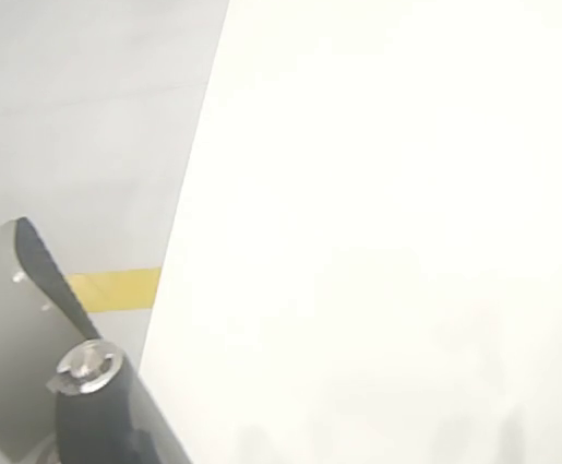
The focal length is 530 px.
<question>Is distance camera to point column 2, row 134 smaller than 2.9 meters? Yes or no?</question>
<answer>Yes</answer>
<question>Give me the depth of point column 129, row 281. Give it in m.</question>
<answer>1.26 meters</answer>
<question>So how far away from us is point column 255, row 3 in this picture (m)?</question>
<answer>0.52 meters</answer>
